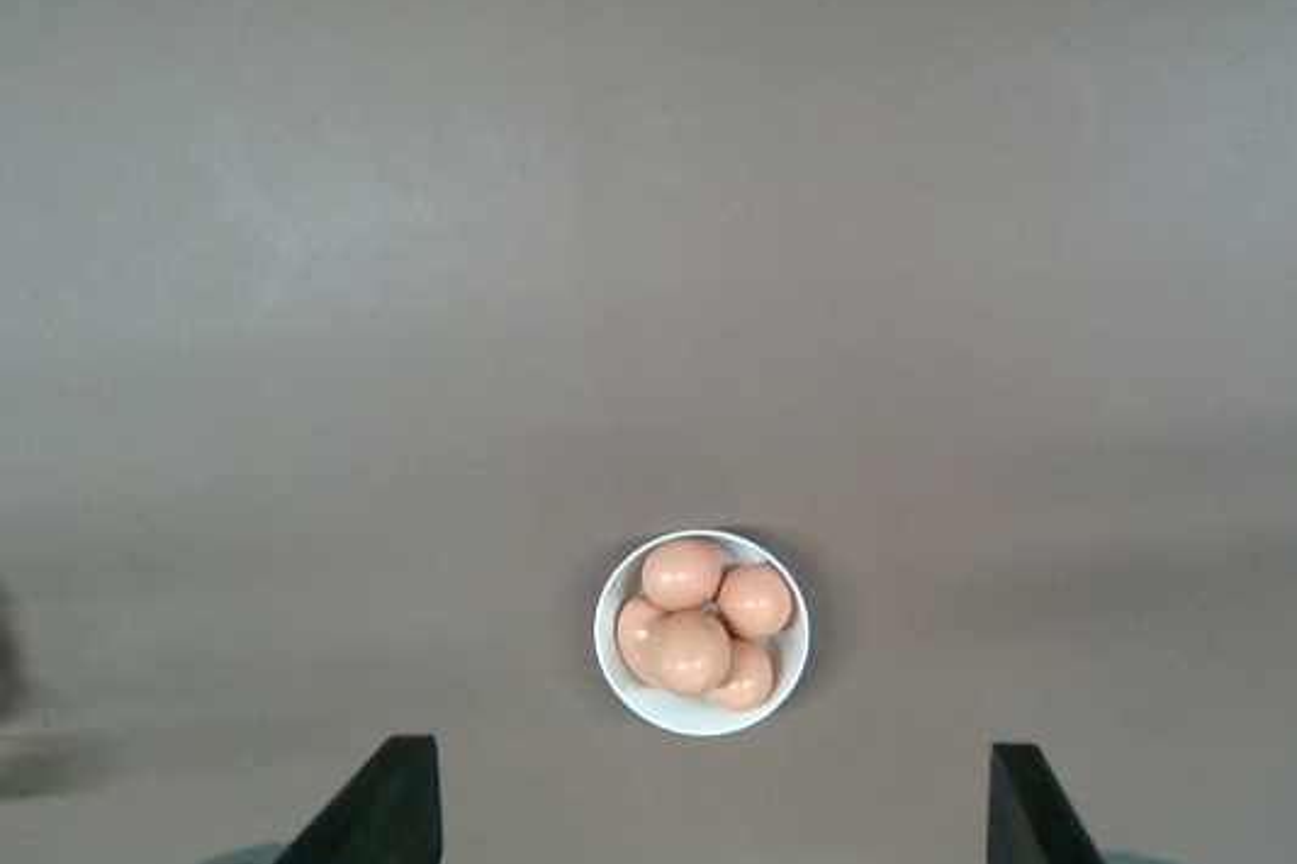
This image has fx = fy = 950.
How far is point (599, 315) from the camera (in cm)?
54.0
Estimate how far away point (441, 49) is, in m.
0.519
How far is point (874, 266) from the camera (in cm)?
53.6
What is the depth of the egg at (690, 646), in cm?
49.2
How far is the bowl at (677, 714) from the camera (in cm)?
53.0
